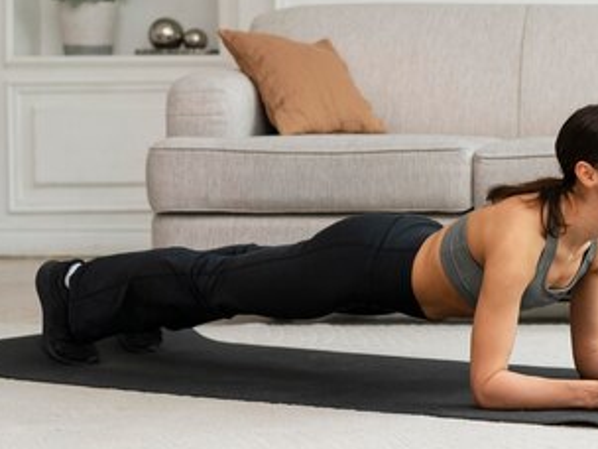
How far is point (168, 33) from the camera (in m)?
6.539
